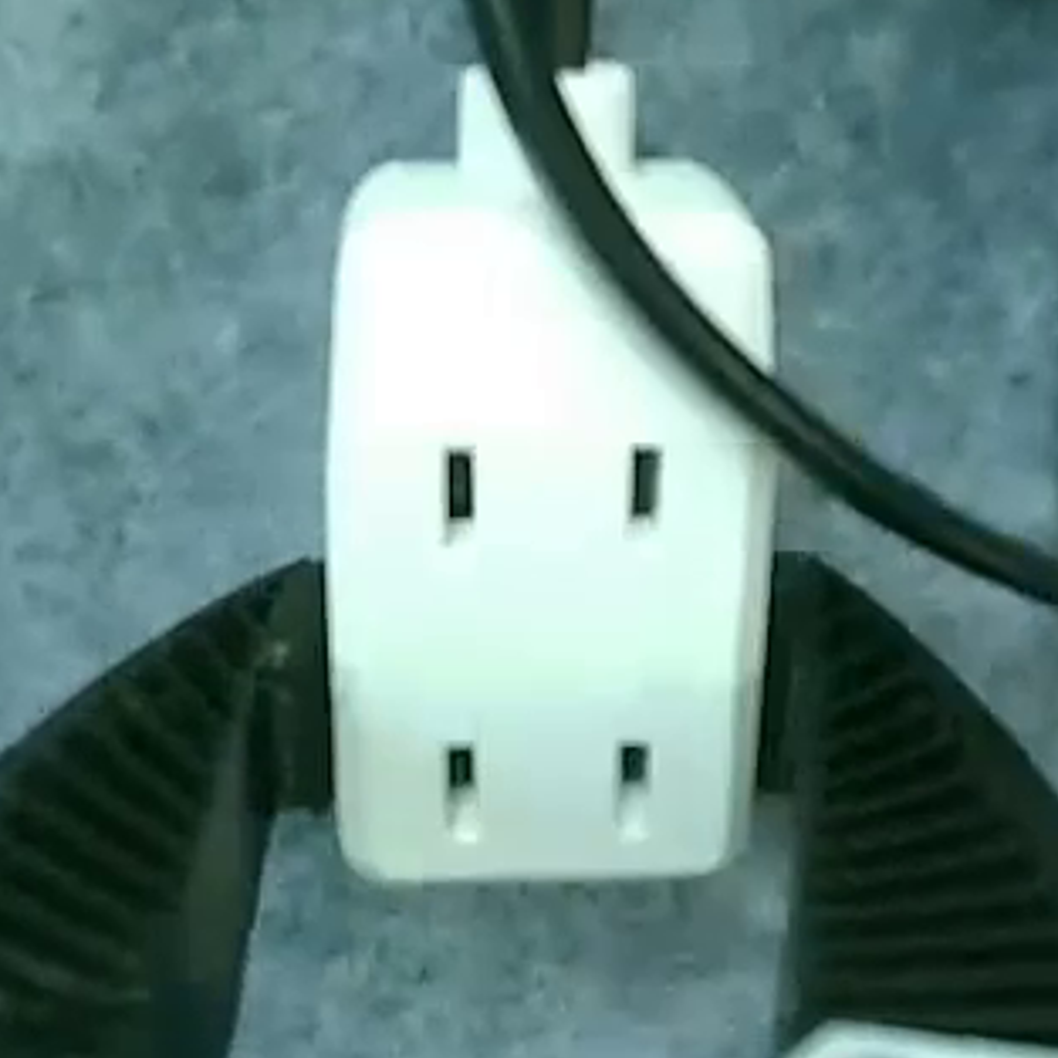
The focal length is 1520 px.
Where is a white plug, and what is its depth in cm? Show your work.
Pixel: (545, 505)
Edges: (329, 476), (775, 476)
Span in pixels = 775 - 329 = 446 px
True span ≈ 3.2 cm
Distance from the camera = focal length * true span / span in pixels = 1520 * 3.2 / 446 = 10.9 cm
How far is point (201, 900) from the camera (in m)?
0.092
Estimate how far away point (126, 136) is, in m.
0.119
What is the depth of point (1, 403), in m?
0.126
